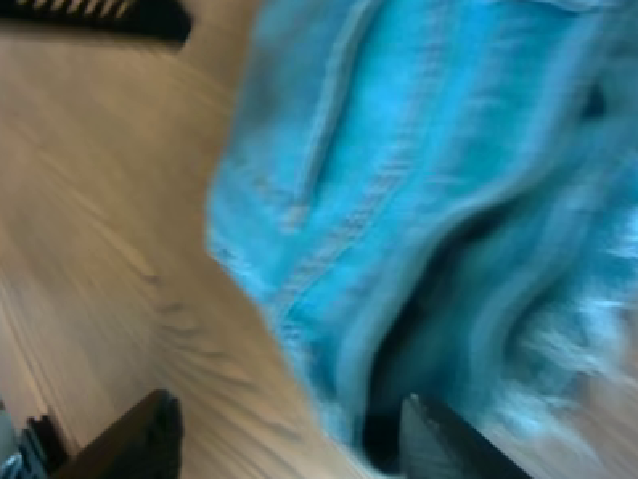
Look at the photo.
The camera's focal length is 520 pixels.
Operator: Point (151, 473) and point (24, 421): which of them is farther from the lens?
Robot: point (24, 421)
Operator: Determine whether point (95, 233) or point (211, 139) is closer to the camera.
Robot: point (211, 139)
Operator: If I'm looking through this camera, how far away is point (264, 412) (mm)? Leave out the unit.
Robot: 344
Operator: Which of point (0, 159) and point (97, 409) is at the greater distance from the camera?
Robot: point (0, 159)
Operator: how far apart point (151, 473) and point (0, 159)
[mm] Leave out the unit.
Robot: 695
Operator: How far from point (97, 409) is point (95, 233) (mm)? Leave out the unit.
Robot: 161
